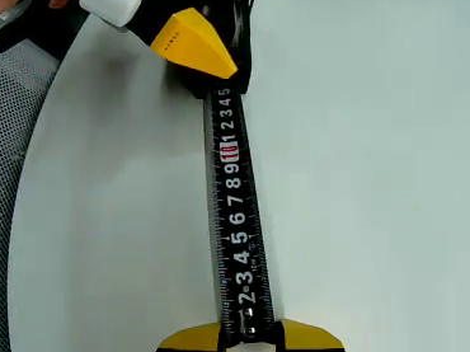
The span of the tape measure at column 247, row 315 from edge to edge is 2cm.
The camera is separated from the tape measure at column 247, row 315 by 11cm.
